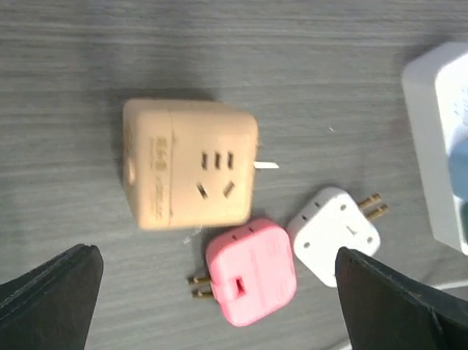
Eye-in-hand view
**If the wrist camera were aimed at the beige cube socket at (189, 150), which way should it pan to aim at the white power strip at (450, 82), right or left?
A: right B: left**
A

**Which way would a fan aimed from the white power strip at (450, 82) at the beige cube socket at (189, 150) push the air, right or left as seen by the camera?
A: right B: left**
B

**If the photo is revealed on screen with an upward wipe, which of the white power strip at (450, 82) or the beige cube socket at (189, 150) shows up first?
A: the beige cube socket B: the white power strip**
A

